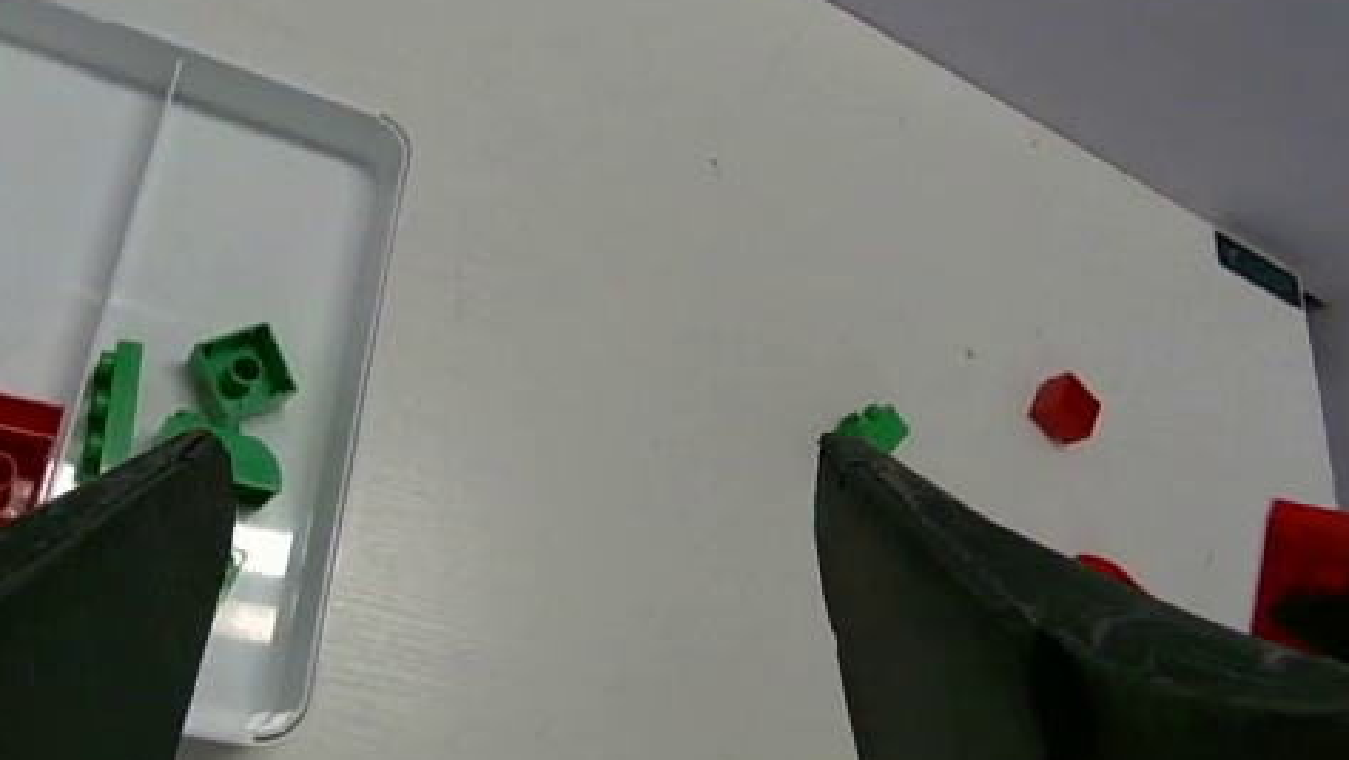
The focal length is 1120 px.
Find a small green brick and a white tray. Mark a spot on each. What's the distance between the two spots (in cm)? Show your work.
Small green brick: pixel (243, 377), depth: about 46.1 cm
White tray: pixel (52, 180), depth: about 45.9 cm
Difference across the image: about 11.3 cm
Depth difference = 46.1 - 45.9 = 0.2 cm
Straight-line distance = sqrt(difference across the image^2 + depth difference^2) = sqrt(11.3^2 + 0.2^2) = 11.3 cm
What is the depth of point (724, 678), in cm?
53.7
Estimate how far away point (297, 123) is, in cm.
50.7
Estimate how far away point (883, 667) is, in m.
0.117
